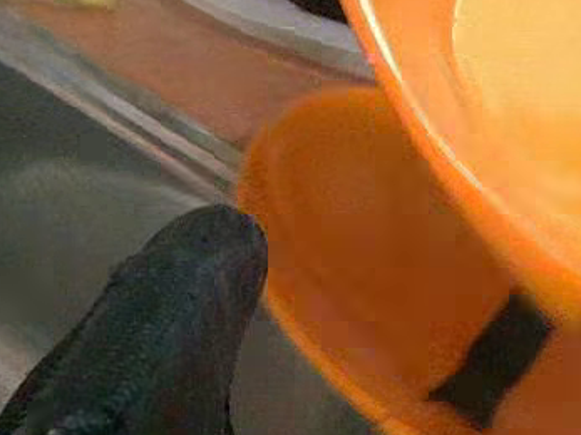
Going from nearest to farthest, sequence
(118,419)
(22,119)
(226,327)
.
(118,419), (226,327), (22,119)

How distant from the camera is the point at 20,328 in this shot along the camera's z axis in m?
0.368

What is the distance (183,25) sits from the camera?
1.361ft

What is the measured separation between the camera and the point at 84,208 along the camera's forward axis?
1.011ft

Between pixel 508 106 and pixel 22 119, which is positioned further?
pixel 22 119

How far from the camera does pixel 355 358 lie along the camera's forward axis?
0.166m

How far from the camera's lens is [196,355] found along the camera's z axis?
74mm

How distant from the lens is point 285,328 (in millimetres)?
161

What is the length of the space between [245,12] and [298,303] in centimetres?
27.5

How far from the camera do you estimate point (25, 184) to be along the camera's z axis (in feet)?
1.088

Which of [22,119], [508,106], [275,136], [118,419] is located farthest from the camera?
[22,119]

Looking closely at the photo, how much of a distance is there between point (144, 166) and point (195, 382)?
0.697 ft

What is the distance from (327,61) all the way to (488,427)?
0.908 ft

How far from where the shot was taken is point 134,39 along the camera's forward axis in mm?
381

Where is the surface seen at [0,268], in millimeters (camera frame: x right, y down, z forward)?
(-147, 26, 368)

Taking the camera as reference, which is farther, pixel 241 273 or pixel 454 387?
pixel 454 387

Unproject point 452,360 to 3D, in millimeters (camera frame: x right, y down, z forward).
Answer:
(44, 39, 182)

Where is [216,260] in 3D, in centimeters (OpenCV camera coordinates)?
(-0.9, 0.5, 8.3)

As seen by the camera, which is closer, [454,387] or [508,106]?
[508,106]

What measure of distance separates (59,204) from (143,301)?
0.262 m

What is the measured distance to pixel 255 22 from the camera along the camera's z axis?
15.72 inches

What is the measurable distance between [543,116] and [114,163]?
0.636 ft

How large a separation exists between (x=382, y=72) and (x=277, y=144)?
6.27 inches
